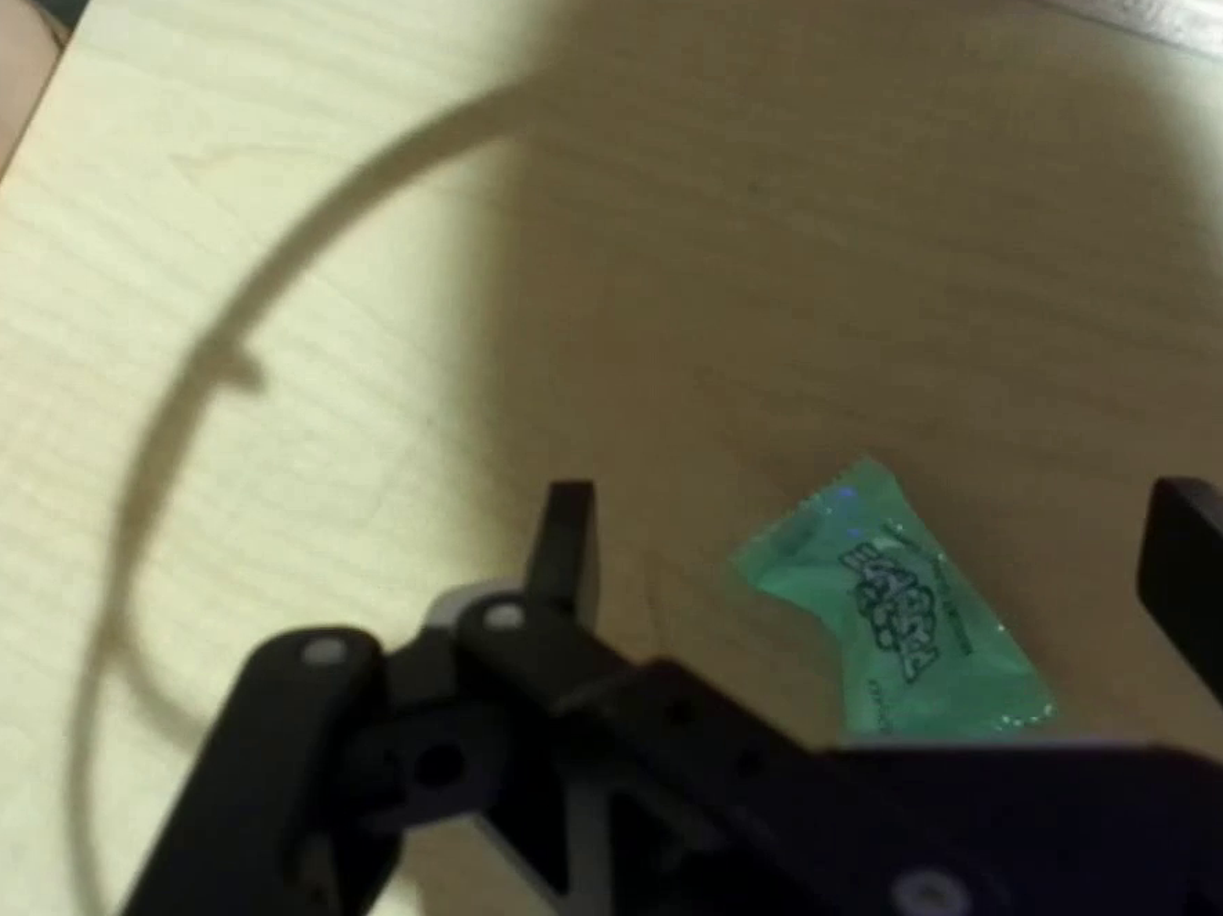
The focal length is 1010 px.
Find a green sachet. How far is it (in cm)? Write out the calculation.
Location: (915, 611)
Edges: (839, 671), (966, 578)
Size in the image = √((966 − 839)² + (671 − 578)²) = 157 px
Actual size ≈ 2.9 cm
Distance from the camera = focal length × actual size / size in the image = 1010 × 2.9 / 157 = 18.7 cm
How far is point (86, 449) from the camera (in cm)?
23.3
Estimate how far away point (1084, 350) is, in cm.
19.9
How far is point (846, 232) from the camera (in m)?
0.212
